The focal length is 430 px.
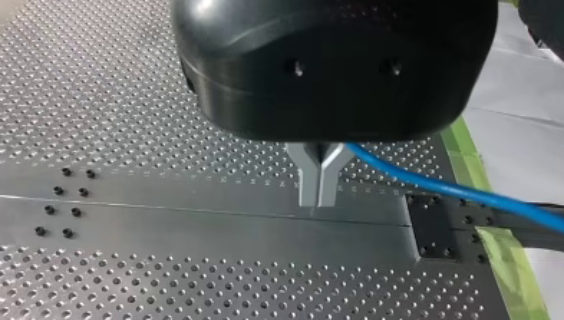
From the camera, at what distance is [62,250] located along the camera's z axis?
19.21 inches

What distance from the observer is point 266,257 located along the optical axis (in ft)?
1.673

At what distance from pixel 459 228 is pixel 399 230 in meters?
0.083

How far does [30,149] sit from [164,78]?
0.228 m

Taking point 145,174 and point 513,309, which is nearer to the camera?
point 513,309

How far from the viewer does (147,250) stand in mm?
499

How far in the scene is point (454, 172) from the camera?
2.111 feet

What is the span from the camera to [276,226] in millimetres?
543

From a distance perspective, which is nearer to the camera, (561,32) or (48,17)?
(48,17)

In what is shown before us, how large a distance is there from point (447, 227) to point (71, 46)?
65.6 centimetres

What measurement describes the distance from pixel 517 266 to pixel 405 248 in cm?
13.9

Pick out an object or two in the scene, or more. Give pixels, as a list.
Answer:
- cable (436, 185)

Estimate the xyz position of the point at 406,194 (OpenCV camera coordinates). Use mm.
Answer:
(172, 47, 597)

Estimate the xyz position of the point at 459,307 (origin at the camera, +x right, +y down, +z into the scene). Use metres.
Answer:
(0.204, 0.170, 0.495)

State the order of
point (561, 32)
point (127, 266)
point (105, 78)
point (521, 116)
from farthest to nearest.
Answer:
1. point (561, 32)
2. point (521, 116)
3. point (105, 78)
4. point (127, 266)

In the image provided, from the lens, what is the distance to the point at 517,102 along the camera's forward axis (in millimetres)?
797

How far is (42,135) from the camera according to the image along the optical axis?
0.601m

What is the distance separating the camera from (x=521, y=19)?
1052mm
